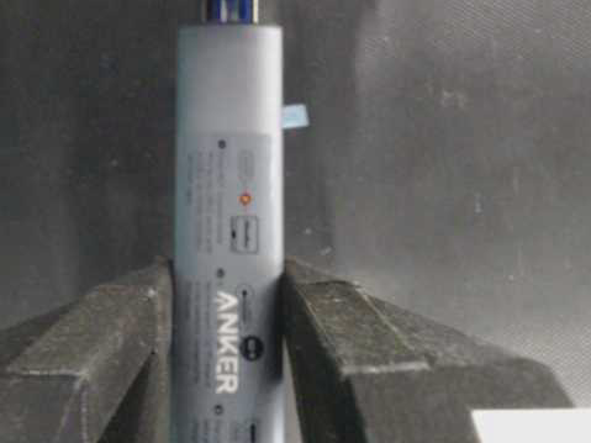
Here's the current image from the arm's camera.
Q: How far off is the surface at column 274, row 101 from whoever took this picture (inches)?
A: 6.1 inches
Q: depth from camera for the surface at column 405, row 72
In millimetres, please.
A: 185 millimetres
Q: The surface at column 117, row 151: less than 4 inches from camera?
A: nope
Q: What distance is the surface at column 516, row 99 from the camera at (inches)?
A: 7.4 inches
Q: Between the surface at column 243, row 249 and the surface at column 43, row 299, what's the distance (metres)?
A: 0.058 metres
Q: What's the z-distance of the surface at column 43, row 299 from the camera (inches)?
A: 7.0 inches
